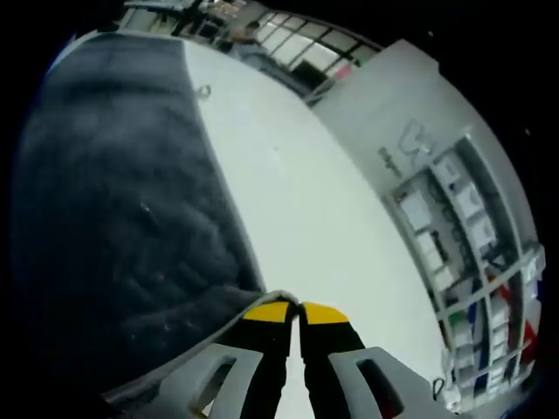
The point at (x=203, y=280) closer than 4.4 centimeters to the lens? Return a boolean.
False

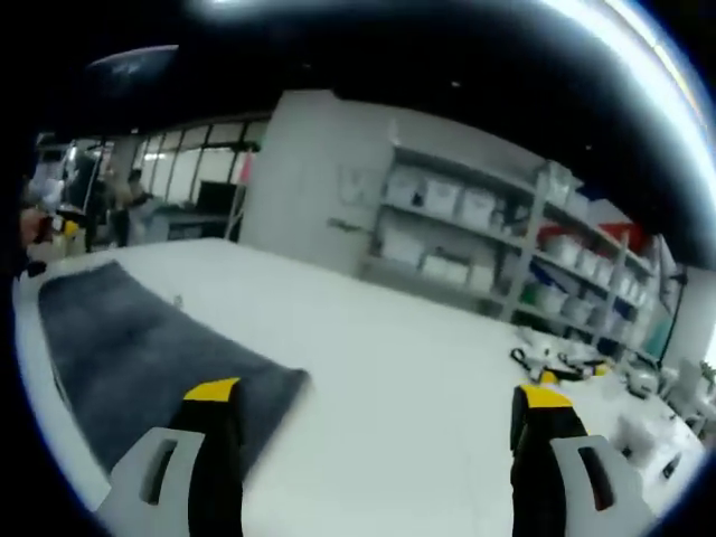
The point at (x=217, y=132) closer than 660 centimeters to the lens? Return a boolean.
True

